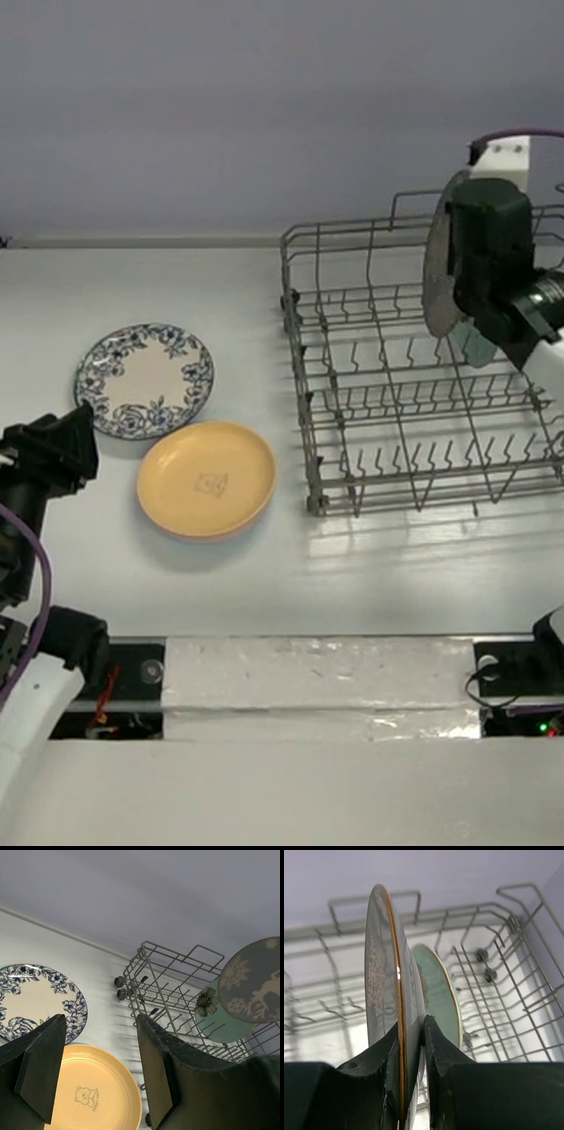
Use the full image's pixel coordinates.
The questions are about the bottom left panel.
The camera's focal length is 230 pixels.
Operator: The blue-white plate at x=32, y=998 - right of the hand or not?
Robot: No
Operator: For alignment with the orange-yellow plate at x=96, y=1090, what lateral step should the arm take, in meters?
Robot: Left: 0.017m
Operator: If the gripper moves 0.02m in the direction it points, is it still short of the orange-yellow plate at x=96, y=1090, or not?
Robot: Yes
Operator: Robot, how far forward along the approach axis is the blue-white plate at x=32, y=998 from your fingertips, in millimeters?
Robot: ~209mm
